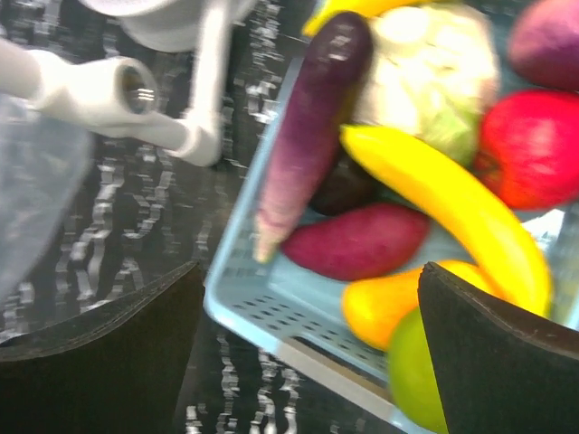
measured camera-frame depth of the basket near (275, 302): 315 millimeters
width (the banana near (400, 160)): 35 millimeters
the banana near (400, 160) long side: 144 millimeters
